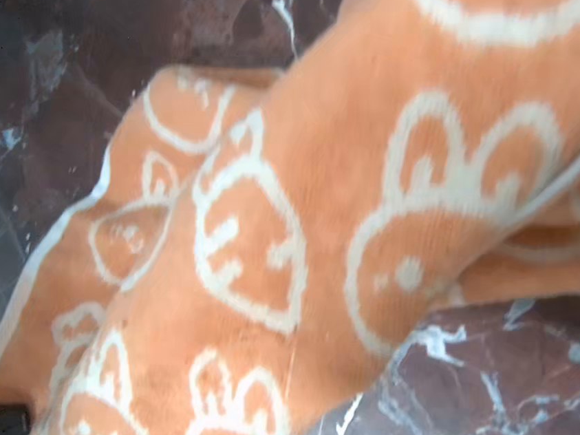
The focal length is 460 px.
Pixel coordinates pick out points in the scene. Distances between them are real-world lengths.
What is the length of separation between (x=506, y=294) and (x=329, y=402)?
0.07 meters

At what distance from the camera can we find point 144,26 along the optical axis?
0.22 m

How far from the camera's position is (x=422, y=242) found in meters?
0.11

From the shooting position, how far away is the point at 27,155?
24.7cm

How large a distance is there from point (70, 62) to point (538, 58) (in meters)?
0.21

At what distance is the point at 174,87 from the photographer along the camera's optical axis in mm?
184

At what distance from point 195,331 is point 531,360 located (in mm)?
109

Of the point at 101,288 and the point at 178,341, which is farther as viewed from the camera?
the point at 101,288

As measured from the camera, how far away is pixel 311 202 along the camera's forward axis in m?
0.11

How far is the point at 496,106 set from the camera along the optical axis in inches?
3.80

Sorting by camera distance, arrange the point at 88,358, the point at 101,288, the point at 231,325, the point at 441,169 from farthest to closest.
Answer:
the point at 101,288, the point at 88,358, the point at 231,325, the point at 441,169

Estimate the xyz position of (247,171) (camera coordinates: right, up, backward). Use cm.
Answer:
(-1.0, 1.0, -12.0)

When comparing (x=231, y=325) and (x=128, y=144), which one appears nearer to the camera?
(x=231, y=325)

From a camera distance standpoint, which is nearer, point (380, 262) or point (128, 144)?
point (380, 262)

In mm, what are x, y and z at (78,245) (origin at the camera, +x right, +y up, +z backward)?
(-90, -13, -211)

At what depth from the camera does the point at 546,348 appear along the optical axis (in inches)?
5.65

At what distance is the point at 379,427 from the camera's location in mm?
164

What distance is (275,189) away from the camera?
0.12 metres

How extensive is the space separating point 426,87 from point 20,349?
0.21m

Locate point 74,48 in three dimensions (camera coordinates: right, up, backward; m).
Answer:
(-0.098, 0.071, -0.236)

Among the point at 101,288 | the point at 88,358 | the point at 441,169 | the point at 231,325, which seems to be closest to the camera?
the point at 441,169

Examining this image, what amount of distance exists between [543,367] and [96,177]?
202 mm

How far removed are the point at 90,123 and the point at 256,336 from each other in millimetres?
153
